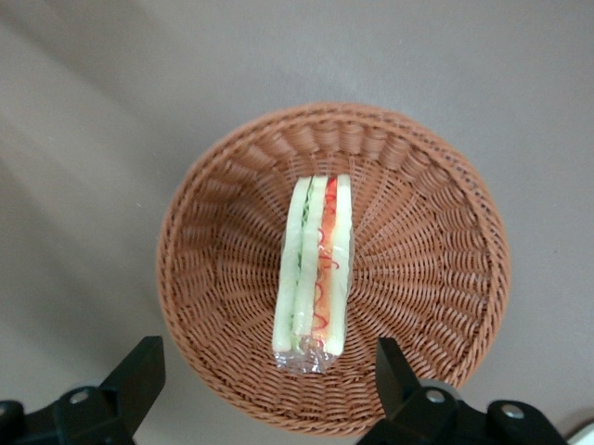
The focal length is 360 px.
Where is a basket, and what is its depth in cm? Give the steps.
Location: (223, 212)
Edges: (175, 342), (486, 190)
Apparent size = sqrt((486 - 175)^2 + (342 - 190)^2) = 346 px
Physical size: about 28.8 cm
Depth = focal length * physical size / apparent size = 360 * 28.8 / 346 = 30.0 cm
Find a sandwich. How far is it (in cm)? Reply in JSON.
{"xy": [315, 268], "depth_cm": 25.0}
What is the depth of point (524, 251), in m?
0.341
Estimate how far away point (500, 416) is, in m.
0.094
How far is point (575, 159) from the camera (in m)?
0.323
